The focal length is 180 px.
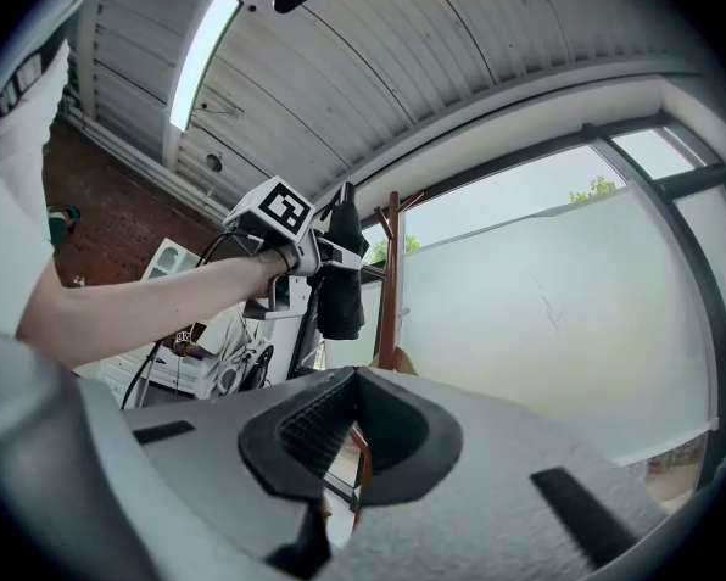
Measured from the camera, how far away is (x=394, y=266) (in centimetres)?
44.9

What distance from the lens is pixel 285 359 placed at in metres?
1.50

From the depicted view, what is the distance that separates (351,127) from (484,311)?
166.2cm

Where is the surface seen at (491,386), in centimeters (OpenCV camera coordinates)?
(58.2, 44.1, 69.7)

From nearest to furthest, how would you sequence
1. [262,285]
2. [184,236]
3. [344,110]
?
1. [262,285]
2. [344,110]
3. [184,236]

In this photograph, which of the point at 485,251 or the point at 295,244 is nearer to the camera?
the point at 295,244

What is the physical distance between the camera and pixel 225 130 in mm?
1158

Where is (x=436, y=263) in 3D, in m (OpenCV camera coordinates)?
(0.473, -0.168, 1.127)

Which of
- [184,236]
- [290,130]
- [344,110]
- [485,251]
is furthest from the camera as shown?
[184,236]

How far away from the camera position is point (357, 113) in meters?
1.09

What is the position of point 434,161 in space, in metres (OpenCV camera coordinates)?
(0.541, -0.947, 1.134)

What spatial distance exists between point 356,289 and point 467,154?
4.698 feet

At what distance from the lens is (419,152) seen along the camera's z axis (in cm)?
111.2

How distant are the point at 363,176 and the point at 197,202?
2047mm

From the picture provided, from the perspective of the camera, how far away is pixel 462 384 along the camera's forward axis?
0.79 m

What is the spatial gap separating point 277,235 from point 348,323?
0.15m

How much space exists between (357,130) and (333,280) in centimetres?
163.0

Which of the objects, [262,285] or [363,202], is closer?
[262,285]

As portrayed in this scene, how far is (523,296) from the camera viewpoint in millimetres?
727

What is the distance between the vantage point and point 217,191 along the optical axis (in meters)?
1.89

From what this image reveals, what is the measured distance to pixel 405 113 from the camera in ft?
3.45

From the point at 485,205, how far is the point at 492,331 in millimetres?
835

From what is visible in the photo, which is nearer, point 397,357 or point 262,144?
point 397,357
